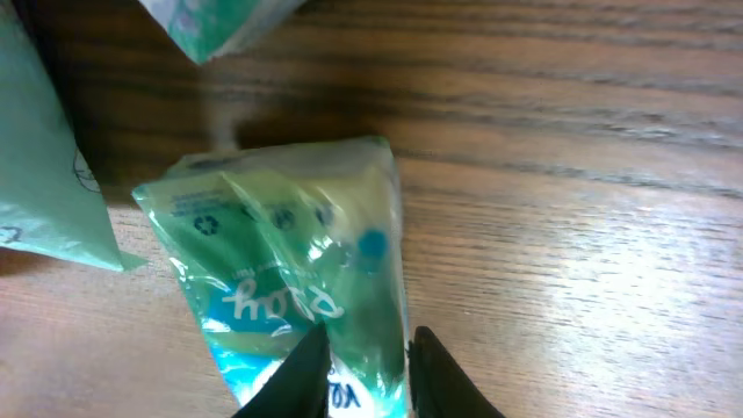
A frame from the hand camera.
How does the arm need to move the fingertips, in the gripper frame, to reach the green packet located at [213, 27]?
left 24 mm, up 72 mm, back 7 mm
Which side would I find the teal packet located at [276, 218] on relative to my fingers, left or right?
left
